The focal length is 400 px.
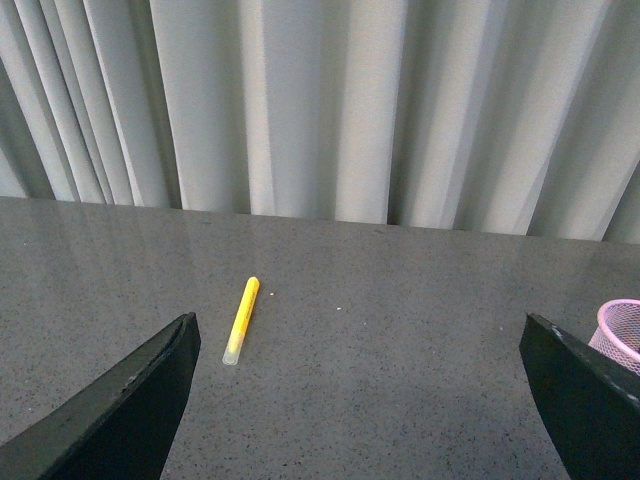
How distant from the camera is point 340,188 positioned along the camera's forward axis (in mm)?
662

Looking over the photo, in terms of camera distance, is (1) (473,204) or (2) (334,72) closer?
(2) (334,72)

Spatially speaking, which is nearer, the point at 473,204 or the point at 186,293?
the point at 186,293

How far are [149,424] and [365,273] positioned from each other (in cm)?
48.5

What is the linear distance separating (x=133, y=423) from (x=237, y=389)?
1.076ft

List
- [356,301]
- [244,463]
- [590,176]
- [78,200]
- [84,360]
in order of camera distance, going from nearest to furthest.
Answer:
[244,463]
[84,360]
[356,301]
[590,176]
[78,200]

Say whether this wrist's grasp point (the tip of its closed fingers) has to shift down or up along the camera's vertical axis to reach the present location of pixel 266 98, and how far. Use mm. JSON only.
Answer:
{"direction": "up", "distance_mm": 231}

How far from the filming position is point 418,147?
2.029ft

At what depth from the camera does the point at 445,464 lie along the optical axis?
0.325 meters

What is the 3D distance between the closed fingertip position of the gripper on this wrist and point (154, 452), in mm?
52

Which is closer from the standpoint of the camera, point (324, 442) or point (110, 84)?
point (324, 442)

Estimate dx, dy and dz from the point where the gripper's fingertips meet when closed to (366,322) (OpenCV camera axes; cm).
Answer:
(4.5, 6.8, 36.4)

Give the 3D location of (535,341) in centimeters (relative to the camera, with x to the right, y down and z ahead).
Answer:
(5.1, 2.3, 9.4)

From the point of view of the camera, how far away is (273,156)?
617 millimetres

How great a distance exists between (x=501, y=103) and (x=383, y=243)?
271 mm

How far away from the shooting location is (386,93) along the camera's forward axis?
557mm

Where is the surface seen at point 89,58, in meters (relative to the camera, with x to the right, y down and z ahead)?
(-0.321, -0.261, 0.550)

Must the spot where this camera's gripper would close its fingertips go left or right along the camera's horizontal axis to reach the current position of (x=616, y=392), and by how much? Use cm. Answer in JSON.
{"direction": "right", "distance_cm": 4.5}

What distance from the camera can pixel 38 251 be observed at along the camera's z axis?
566 mm

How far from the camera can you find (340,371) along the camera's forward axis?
1.321 ft

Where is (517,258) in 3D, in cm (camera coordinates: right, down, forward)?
(30.0, 1.9, 60.3)

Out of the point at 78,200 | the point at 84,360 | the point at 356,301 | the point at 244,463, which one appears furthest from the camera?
the point at 78,200

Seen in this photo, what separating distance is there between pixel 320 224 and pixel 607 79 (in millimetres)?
464

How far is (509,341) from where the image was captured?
451mm

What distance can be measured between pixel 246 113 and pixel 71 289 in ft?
1.114

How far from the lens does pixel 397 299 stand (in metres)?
0.505

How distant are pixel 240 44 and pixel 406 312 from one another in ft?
1.421
